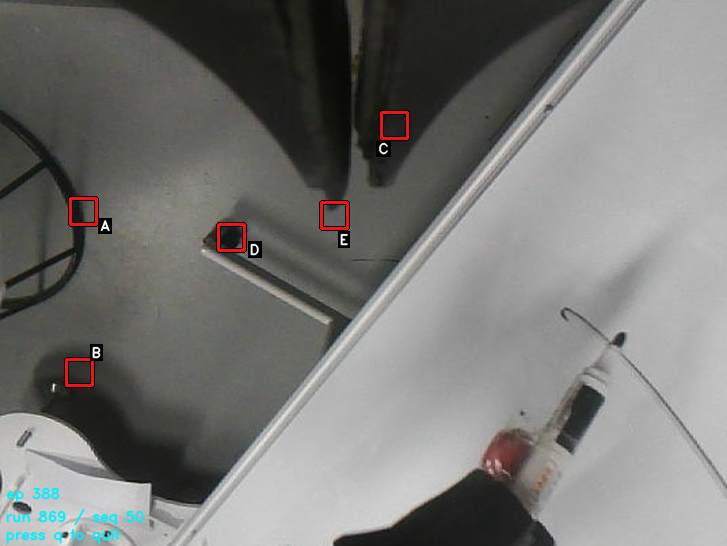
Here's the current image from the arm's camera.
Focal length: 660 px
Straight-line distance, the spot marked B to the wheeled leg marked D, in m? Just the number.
0.63
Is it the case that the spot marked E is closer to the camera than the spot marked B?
Yes
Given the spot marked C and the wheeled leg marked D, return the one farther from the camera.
wheeled leg marked D
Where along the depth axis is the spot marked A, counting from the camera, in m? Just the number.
1.40
